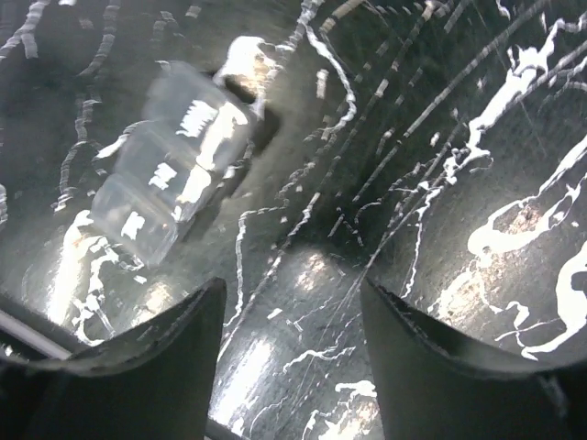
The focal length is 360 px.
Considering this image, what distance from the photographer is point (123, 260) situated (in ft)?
0.645

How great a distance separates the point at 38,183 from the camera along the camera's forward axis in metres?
0.193

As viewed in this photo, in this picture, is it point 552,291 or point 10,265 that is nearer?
point 552,291

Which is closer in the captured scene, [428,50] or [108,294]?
[428,50]

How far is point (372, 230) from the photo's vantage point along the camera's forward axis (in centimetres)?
16.3

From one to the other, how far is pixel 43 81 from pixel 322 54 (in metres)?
0.137

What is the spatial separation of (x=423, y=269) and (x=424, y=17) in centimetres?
10.3

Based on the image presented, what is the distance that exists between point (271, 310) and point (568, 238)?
5.42 inches

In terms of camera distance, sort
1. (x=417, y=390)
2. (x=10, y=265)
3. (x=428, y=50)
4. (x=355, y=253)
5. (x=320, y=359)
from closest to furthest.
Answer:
1. (x=417, y=390)
2. (x=428, y=50)
3. (x=355, y=253)
4. (x=320, y=359)
5. (x=10, y=265)

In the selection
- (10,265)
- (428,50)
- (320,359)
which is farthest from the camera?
(10,265)

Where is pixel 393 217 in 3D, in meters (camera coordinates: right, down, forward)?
(0.042, -0.003, 0.159)

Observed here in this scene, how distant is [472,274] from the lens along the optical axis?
16.0cm

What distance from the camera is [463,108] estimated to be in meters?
0.140

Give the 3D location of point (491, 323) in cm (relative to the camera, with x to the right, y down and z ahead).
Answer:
(9.0, 4.6, 16.5)

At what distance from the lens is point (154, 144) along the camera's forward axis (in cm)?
14.7

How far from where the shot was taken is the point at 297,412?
20.6 centimetres

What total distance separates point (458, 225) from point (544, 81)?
0.062 m

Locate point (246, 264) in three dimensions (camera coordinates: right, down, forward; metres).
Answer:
(-0.026, 0.021, 0.182)

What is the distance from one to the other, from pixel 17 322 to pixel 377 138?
0.870 ft

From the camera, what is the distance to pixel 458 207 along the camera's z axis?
152 mm

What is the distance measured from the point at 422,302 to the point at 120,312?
0.550ft

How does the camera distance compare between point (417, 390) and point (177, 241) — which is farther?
point (177, 241)

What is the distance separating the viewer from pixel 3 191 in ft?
0.653
